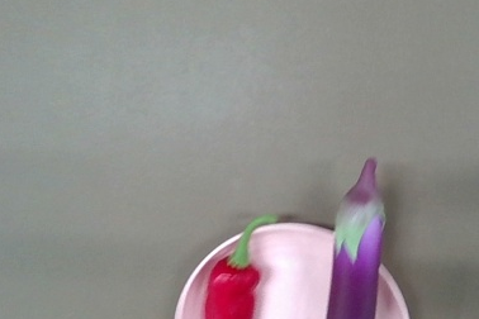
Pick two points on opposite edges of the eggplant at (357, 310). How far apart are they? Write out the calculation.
Real size ≈ 3.4 cm
Edge pixels: (328, 306), (374, 313)
Size in the image = √((374 − 328)² + (313 − 306)²) = 47 px
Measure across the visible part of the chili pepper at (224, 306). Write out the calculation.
Real size ≈ 4.0 cm
Edge pixels: (206, 303), (253, 311)
Size in the image = √((253 − 206)² + (311 − 303)²) = 48 px
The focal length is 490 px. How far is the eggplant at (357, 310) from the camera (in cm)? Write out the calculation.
Distance = focal length × real size / size in the image = 490 × 3.4 / 47 = 35.4 cm
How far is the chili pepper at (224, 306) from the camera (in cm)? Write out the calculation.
Distance = focal length × real size / size in the image = 490 × 4.0 / 48 = 40.8 cm
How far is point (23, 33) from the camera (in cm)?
42.3
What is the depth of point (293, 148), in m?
0.41
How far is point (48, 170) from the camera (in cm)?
43.8
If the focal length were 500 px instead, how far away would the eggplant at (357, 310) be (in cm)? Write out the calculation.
Distance = focal length × real size / size in the image = 500 × 3.4 / 47 = 36.2 cm
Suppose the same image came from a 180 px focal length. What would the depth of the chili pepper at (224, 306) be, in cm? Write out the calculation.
Distance = focal length × real size / size in the image = 180 × 4.0 / 48 = 15.0 cm
